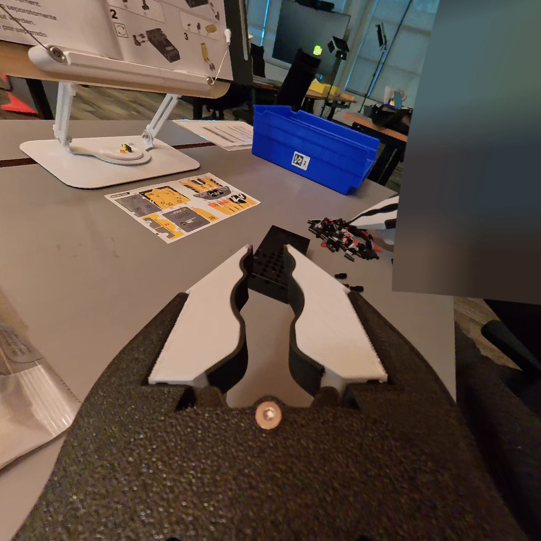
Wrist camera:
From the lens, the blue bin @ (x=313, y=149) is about 20 inches away.
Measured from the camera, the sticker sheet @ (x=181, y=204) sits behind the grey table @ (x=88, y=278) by 5 inches.
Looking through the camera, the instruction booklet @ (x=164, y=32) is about 11 inches away.
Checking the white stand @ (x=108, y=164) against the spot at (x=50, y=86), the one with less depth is the white stand @ (x=108, y=164).
